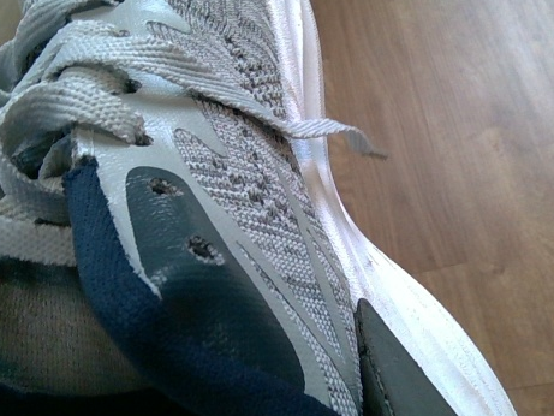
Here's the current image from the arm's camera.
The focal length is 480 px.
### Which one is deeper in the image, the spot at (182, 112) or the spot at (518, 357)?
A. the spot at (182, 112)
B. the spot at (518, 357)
B

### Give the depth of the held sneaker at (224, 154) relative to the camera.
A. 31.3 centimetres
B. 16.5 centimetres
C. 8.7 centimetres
C

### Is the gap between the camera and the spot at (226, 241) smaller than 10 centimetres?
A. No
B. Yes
B

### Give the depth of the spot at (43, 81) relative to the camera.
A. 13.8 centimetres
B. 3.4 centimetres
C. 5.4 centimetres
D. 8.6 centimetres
D

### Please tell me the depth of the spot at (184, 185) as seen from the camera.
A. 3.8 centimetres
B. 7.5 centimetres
B

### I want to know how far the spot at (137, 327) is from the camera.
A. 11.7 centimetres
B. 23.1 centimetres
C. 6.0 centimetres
C

